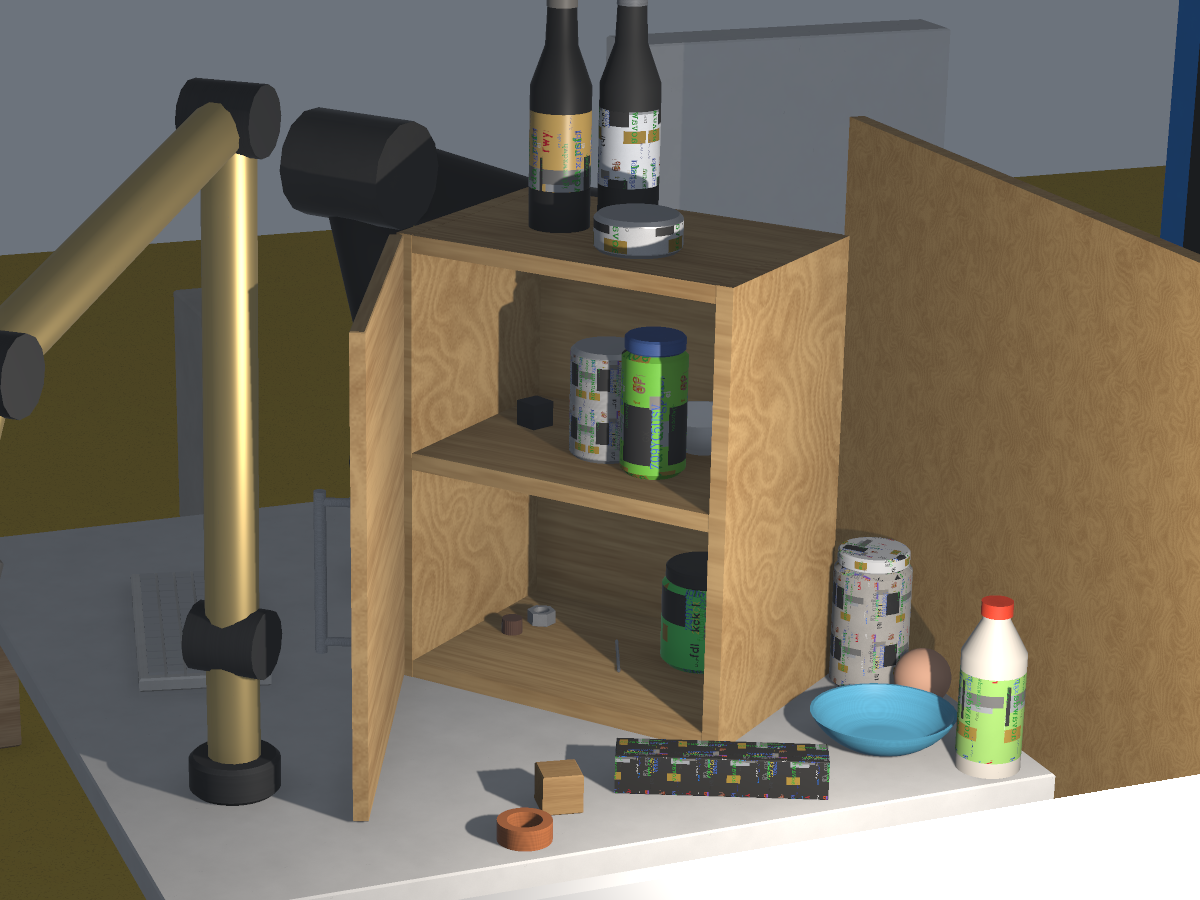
How far off is the box at pixel [722, 768] from the bottle at pixel [991, 695] in feet? 0.9 ft
The bottle at pixel [991, 695] is how far from the camera in feet? 8.8 ft
What depth does the camera see the surface at [458, 642] at in feet? 9.7 ft
How far off is the bowl at pixel [883, 718] from whoever took this picture in feet? 9.2 ft
